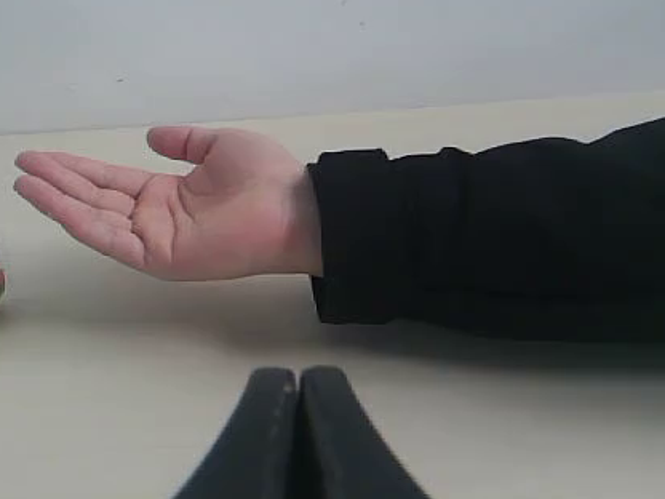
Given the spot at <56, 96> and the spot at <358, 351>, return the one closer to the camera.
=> spot at <358, 351>
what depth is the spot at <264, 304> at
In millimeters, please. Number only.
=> 466
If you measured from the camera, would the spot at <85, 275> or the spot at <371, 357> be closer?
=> spot at <371, 357>
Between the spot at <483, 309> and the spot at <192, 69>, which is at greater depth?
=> spot at <192, 69>
